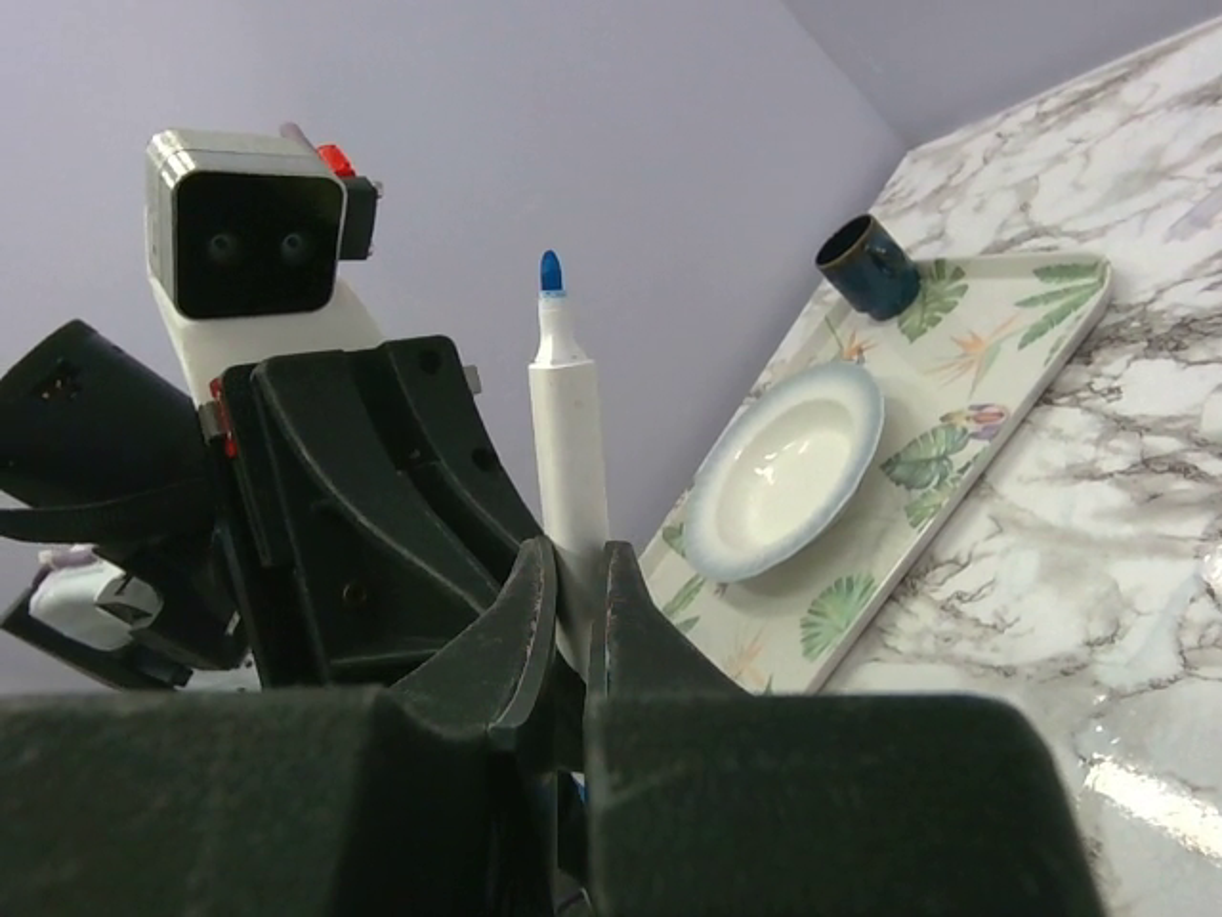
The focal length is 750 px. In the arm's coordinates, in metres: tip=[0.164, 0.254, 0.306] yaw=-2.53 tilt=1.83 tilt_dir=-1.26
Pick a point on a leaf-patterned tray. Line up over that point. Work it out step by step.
Leaf-patterned tray: at (993, 430)
Going straight down, the gripper lands: below the image
Error right in the image ≈ 0.082 m
Error up in the image ≈ 0.326 m
Image right, in the arm's axes = (cos(yaw), sin(yaw)) = (cos(-2.53), sin(-2.53)) = (-0.819, -0.574)
Image up, in the arm's axes = (-sin(yaw), cos(yaw)) = (0.574, -0.819)
Move = error right * image right + error up * image up = 0.082 * (-0.819, -0.574) + 0.326 * (0.574, -0.819) = (0.120, -0.314) m
New position = tip + move = (0.164, 0.254) + (0.120, -0.314) = (0.284, -0.060) m
Length of the move = sqrt(0.120^2 + (-0.314)^2) = 0.336 m
Lined up to begin with (within 0.02 m)? 0.336 >= 0.02, so no
